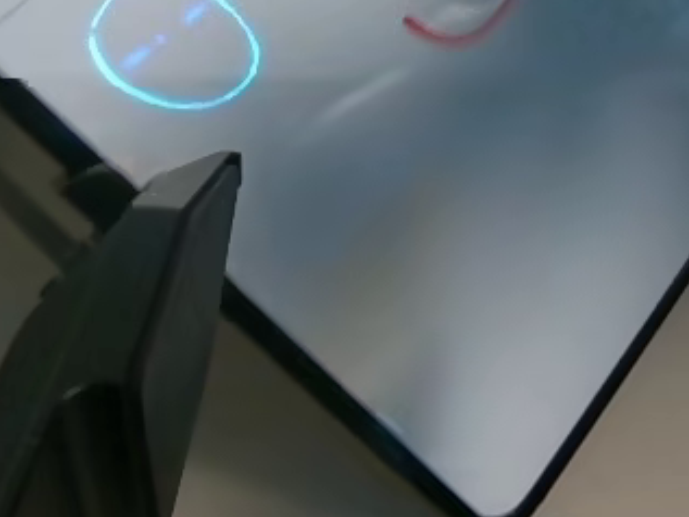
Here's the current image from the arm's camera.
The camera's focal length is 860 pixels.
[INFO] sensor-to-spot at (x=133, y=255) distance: 0.095 metres.
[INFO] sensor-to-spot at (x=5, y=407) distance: 0.078 metres.
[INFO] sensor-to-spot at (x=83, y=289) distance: 0.090 metres.
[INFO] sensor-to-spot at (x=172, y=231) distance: 0.098 metres.
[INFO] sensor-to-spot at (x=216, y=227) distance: 0.112 metres.
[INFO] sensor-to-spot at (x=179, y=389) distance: 0.098 metres.
